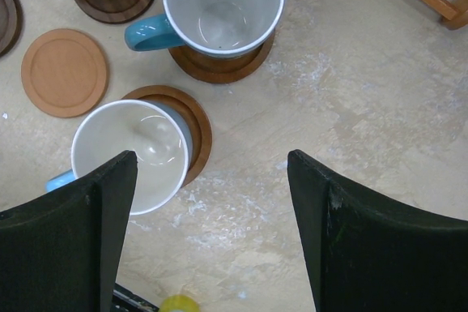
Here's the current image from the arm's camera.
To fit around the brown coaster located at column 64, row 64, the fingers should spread 8.9 cm.
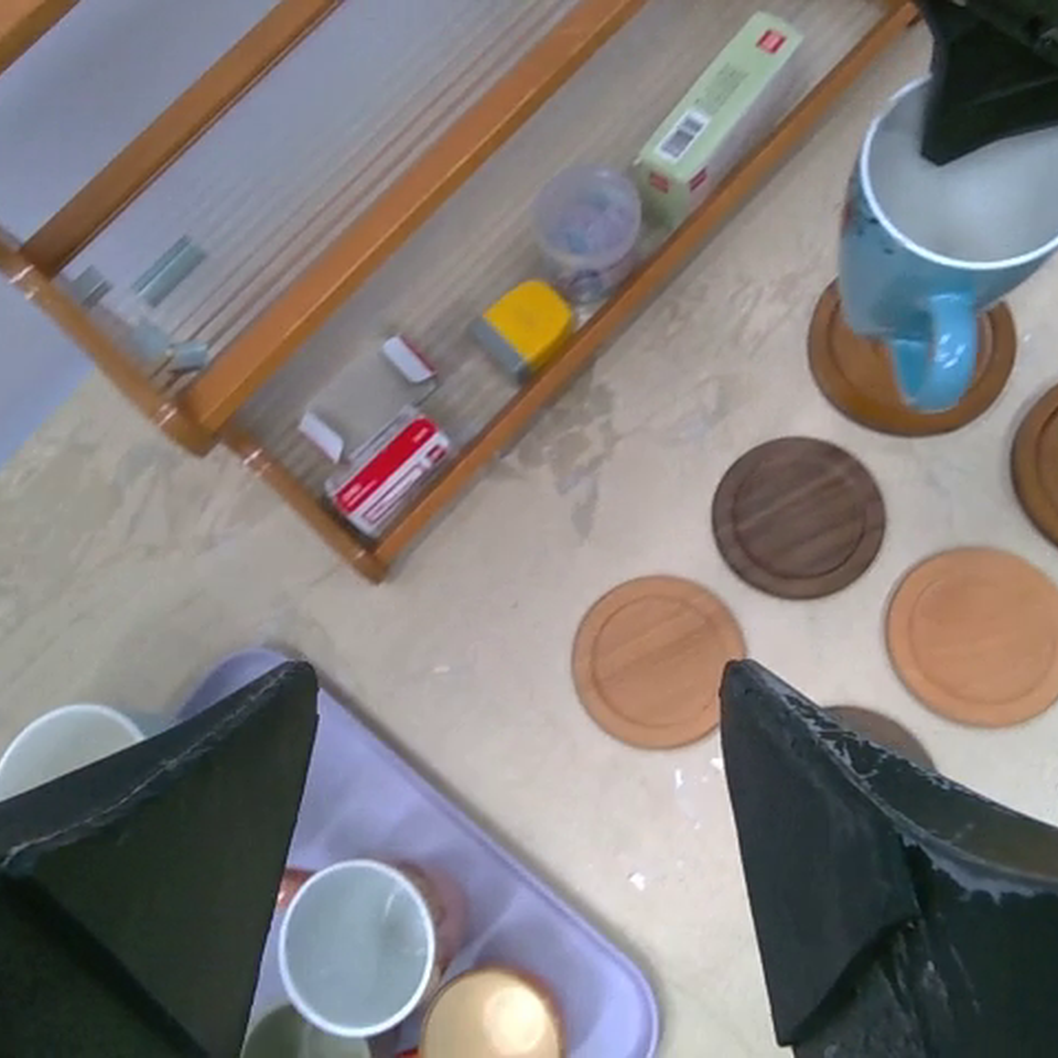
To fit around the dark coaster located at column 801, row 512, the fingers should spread 8.8 cm.
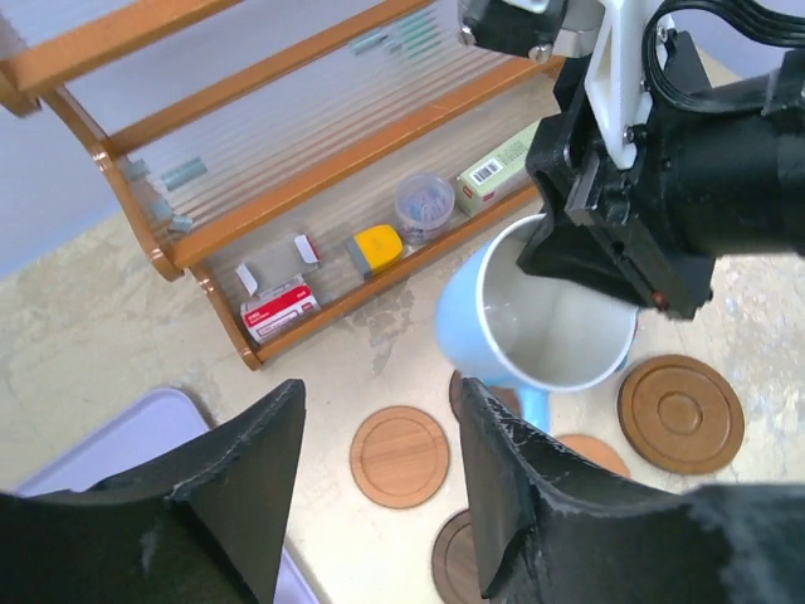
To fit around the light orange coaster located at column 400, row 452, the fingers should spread 8.8 cm.
